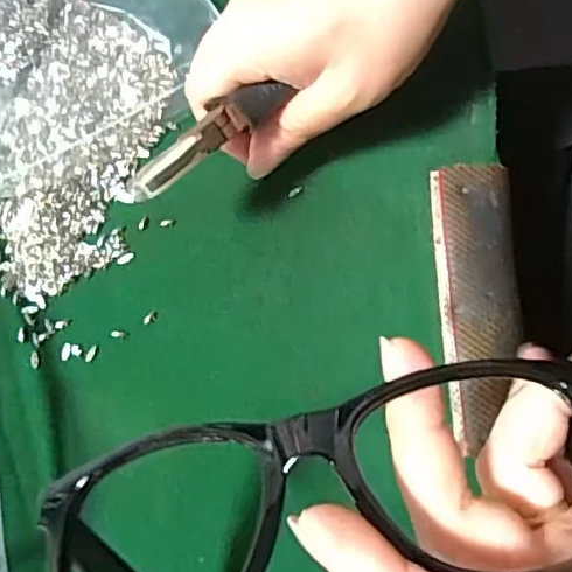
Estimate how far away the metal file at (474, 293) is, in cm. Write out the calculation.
Edge pixels: (449, 165), (476, 454)
Physical size ~ 12.1 cm
Size in the image = sqrt((476 - 449)**2 + (454 - 165)**2) = 290 px
Focal length ~ 680 px
Distance from the camera = focal length * physical size / size in the image = 680 * 12.1 / 290 = 28.4 cm
